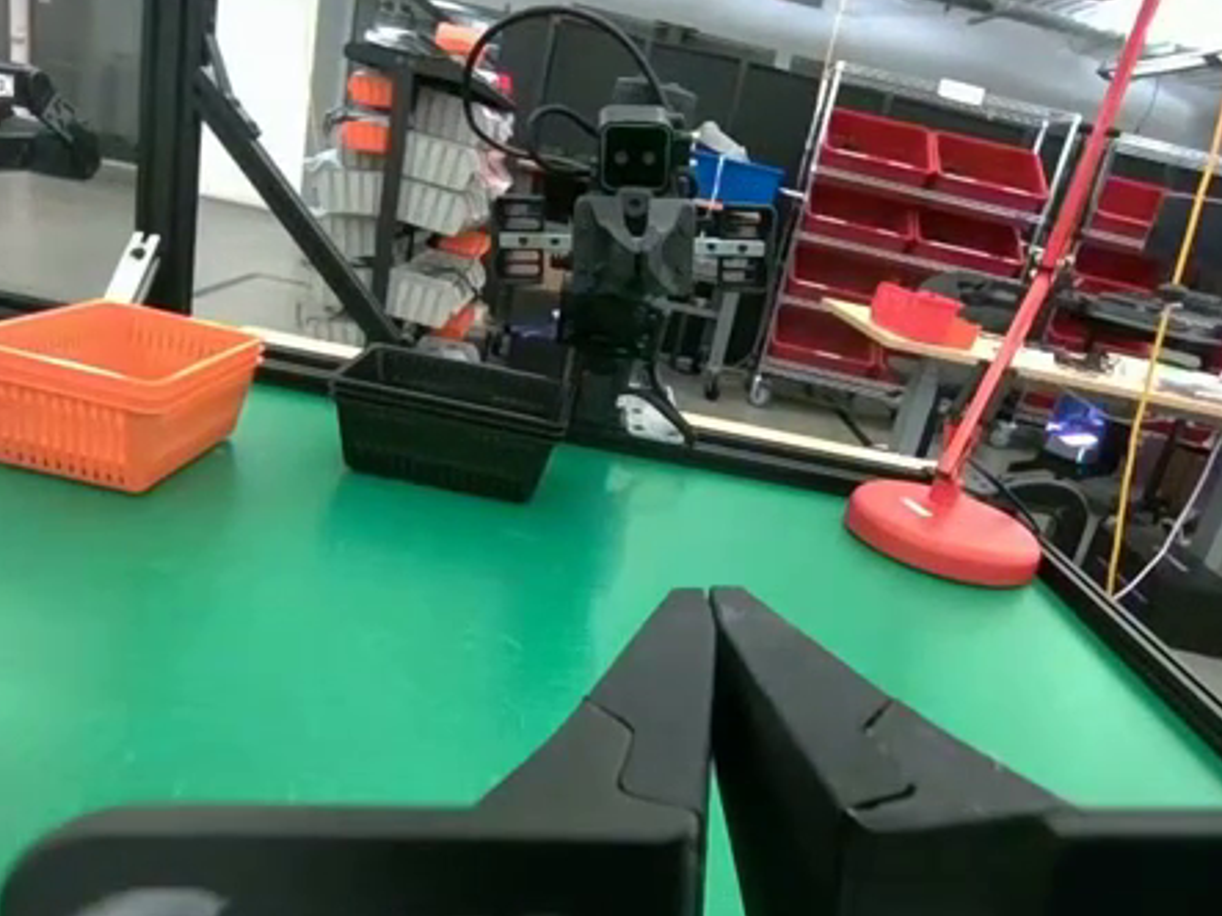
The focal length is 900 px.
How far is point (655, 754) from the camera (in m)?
0.065
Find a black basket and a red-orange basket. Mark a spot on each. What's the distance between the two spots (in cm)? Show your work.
Black basket: at (451, 423), depth ~ 56.2 cm
Red-orange basket: at (106, 382), depth ~ 44.9 cm
Difference across the image ~ 15.4 cm
Depth difference = 56.2 - 44.9 = 11.3 cm
Total distance = sqrt(difference across the image**2 + depth difference**2) = sqrt(15.4**2 + 11.3**2) = 19.1 cm
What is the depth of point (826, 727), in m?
0.069
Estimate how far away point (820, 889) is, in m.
0.065
